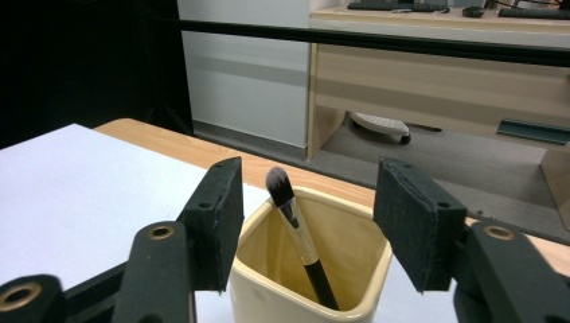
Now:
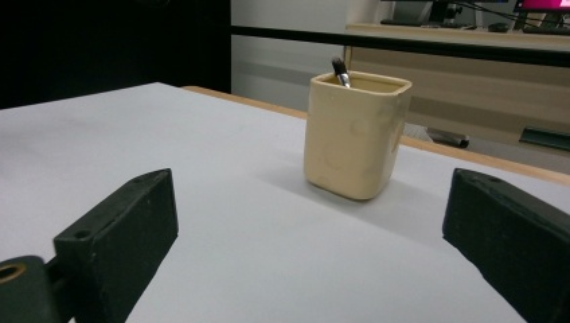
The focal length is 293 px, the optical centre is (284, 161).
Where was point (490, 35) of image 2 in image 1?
[464, 22]
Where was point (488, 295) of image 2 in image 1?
out of view
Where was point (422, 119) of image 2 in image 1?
[397, 113]
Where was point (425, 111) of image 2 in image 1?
[400, 104]
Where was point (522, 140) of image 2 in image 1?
[499, 132]
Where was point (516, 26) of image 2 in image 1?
[489, 5]
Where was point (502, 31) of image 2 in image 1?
[477, 16]
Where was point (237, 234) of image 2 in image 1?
out of view
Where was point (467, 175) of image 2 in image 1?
on the gripper
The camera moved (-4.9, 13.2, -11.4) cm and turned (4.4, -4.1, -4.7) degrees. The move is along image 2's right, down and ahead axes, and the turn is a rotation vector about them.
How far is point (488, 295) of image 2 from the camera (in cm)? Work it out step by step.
Same point in image 1: out of view, so can't triangulate
Depth ≈ 19.1 cm
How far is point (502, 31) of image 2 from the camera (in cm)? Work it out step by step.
Same point in image 1: (477, 16)
Lens distortion: small
With the camera's turn undone = (477, 16) rotated by (-4.4, 4.1, 4.7) degrees = (512, 54)
Disparity in y = 54 - 31 = 23 px
Pixels from centre = 54 - 161 = -107 px
Depth = (focal length × move down - pixels from centre × move ahead) / disparity = (293 × 13.2 - (-107) × (-11.4)) / 23 = (3867.6 - 1219.8) / 23 = 2647.8 / 23 = 115.1 cm
